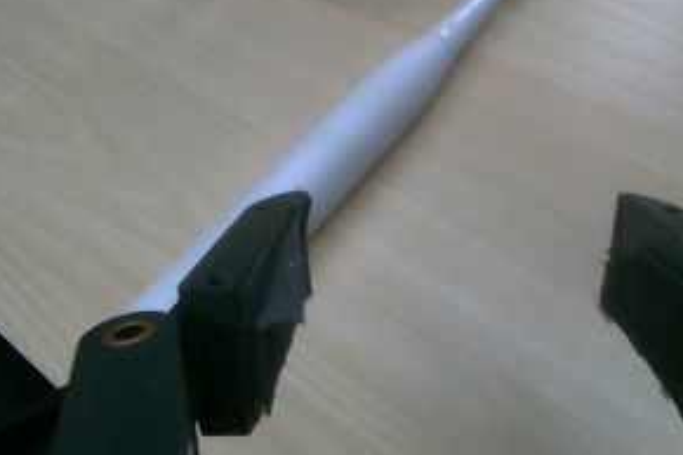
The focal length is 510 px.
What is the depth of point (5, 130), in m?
0.21
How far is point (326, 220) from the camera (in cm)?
18.3
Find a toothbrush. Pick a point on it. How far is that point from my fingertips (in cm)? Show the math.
Where the fingertips would meet: pixel (451, 220), depth ≈ 11.2 cm
Toothbrush: pixel (340, 149), depth ≈ 17.7 cm
Ahead = object depth - fingertip depth = 17.7 - 11.2 = 6.5 cm
Right of the fingertips ≈ -3.3 cm
Down from the fingertips ≈ -2.1 cm
Distance = √(ahead² + right² + down²) = √(6.5² + (-3.3)² + (-2.1)²) = 7.6 cm
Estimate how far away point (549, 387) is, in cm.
14.9
